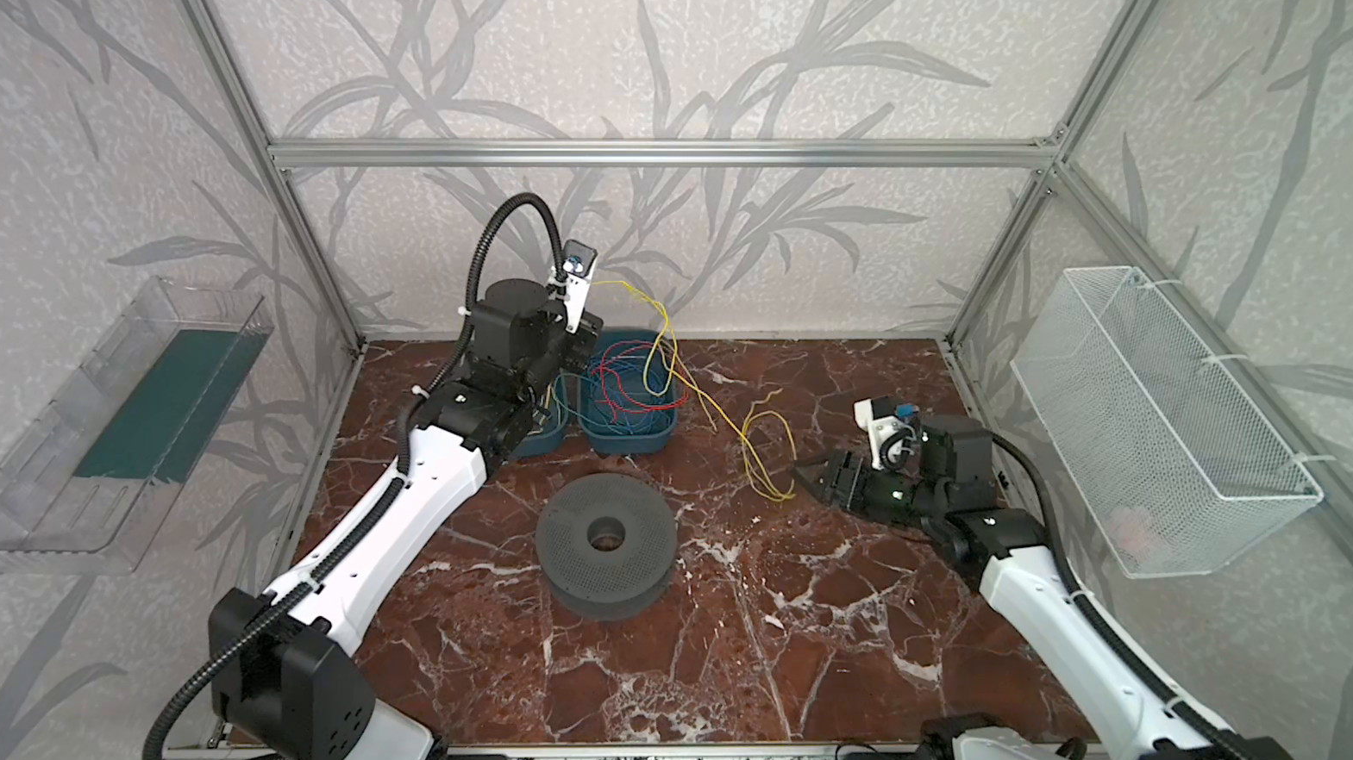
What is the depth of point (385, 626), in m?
0.88
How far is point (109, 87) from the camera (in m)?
0.70
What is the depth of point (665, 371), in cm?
90.8
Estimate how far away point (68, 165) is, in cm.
64.8
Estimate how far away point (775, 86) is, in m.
0.92
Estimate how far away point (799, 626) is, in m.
0.88
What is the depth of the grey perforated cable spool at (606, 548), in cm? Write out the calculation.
Edges: (538, 548), (675, 548)
Real span ≈ 19.1 cm
Span in the image = 675 - 538 = 137 px
Focal length ≈ 630 px
Distance from the camera = focal length · real span / span in the image = 630 · 19.1 / 137 = 87.8 cm
